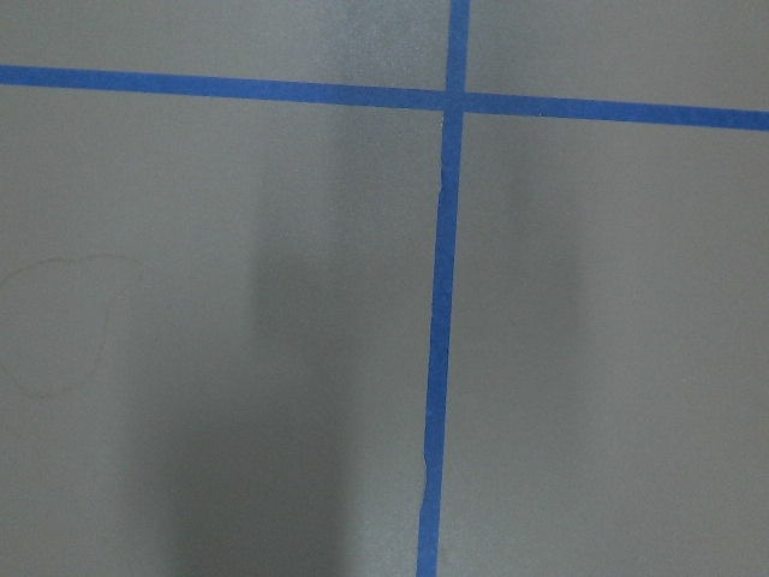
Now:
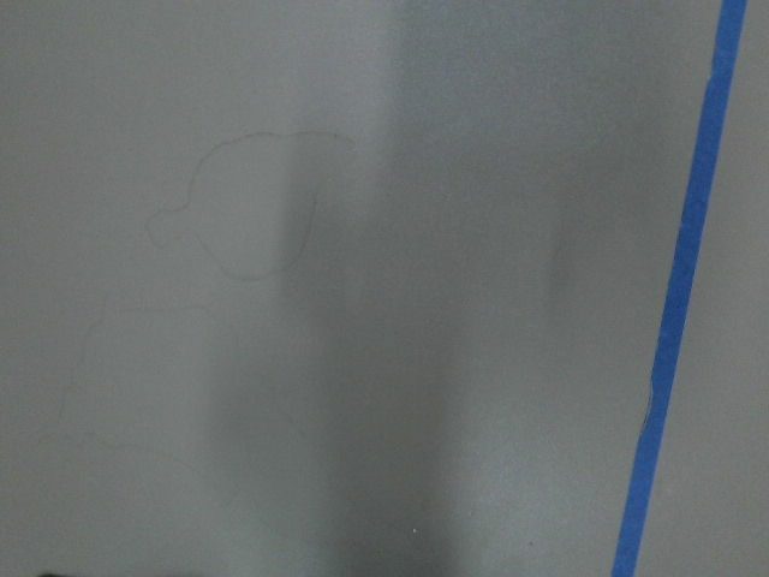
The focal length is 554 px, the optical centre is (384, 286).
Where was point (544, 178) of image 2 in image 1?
[312, 283]
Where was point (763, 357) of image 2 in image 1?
[516, 425]
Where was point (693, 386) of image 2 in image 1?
[461, 458]
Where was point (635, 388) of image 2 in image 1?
[410, 465]
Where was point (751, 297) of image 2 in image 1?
[499, 373]
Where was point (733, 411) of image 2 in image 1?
[498, 477]
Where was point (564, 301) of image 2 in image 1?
[339, 391]
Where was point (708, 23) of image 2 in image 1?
[433, 145]
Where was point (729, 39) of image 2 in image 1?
[452, 157]
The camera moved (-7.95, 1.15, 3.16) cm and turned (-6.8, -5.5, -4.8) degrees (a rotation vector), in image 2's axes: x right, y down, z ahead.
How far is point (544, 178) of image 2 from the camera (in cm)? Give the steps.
Same point in image 1: (312, 283)
Lens distortion: small
With the camera's turn undone = (312, 283) rotated by (6.8, 5.5, 4.8) degrees = (368, 213)
Disparity in x = 368 - 544 = -176 px
Pixels from centre = 368 - 384 = -16 px
Depth = (focal length · move right - pixels from centre · move ahead) / disparity = (554 · (-7.95) - (-16) · 3.16) / (-176) = (-4404.3 - (-50.56)) / (-176) = -4353.74 / (-176) = 24.7 cm
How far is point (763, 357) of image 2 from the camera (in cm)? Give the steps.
Same point in image 1: (516, 425)
Lens distortion: small
With the camera's turn undone = (516, 425) rotated by (6.8, 5.5, 4.8) degrees = (560, 372)
Disparity in x = 560 - 763 = -203 px
Pixels from centre = 560 - 384 = 176 px
Depth = (focal length · move right - pixels from centre · move ahead) / disparity = (554 · (-7.95) - 176 · 3.16) / (-203) = (-4404.3 - 556.16) / (-203) = -4960.46 / (-203) = 24.4 cm
